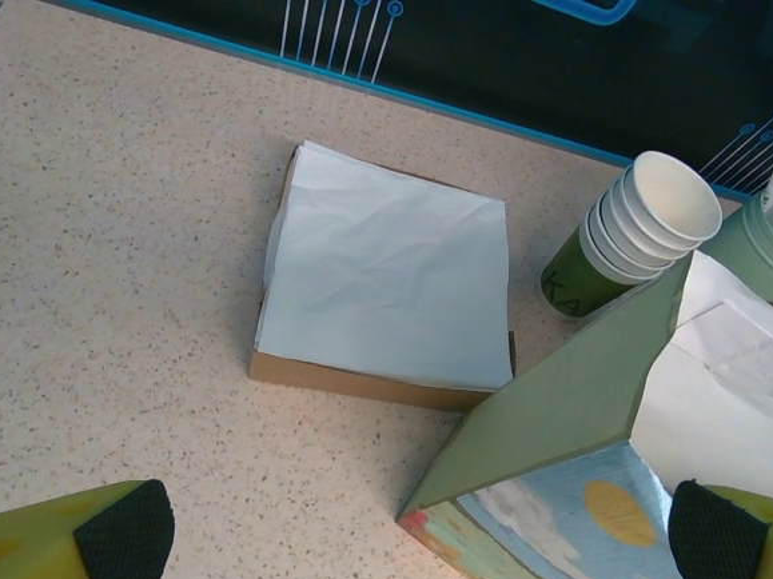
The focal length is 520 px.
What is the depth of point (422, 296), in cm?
43.0
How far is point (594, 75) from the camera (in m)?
0.635
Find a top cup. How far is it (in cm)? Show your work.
Location: (673, 203)
Edge pixels: (633, 165), (707, 239)
Span in the image = √((707 - 633)² + (239 - 165)²) = 105 px
True span ≈ 8.4 cm
Distance = focal length × true span / span in the image = 520 × 8.4 / 105 = 41.6 cm
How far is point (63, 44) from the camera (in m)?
0.502
